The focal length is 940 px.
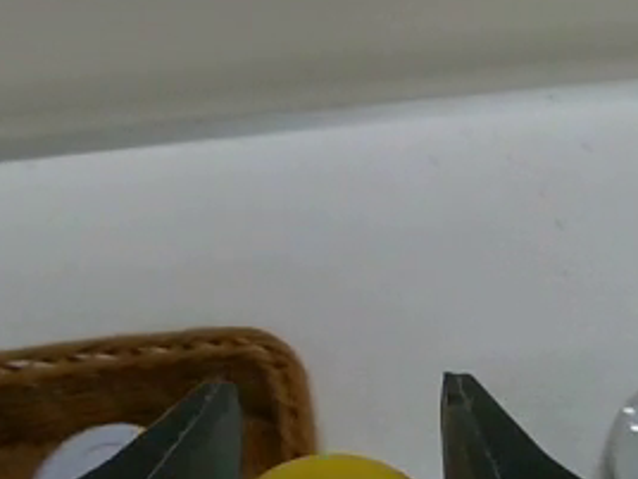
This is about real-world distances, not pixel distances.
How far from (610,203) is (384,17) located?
0.167 m

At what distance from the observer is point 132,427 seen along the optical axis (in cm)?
36.3

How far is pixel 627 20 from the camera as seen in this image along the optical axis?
0.547 metres

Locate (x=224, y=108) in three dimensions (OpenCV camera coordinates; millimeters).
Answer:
(-58, -82, 596)

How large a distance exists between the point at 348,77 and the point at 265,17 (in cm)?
7.0

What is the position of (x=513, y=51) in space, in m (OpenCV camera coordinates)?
(0.118, -0.114, 0.570)

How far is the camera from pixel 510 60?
0.575m

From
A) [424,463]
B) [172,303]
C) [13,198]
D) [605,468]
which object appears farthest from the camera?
[13,198]

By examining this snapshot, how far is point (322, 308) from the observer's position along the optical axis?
1.650 ft

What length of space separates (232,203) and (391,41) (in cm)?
13.5

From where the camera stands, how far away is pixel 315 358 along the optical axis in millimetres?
486

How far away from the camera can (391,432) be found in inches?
18.05

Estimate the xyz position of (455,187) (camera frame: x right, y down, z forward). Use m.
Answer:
(0.079, -0.030, 0.537)

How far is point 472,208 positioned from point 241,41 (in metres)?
0.167

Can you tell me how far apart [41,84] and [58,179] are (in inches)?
2.39

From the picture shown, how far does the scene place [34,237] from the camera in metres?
0.554

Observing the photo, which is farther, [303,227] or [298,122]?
[298,122]

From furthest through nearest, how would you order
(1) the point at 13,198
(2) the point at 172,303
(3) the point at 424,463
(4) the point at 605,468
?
(1) the point at 13,198 > (2) the point at 172,303 > (3) the point at 424,463 > (4) the point at 605,468

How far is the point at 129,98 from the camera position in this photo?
0.598m

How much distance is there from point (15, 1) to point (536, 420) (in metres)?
0.358

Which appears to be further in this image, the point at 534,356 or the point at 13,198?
the point at 13,198

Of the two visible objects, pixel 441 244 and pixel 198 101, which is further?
pixel 198 101

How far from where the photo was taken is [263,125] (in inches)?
23.08
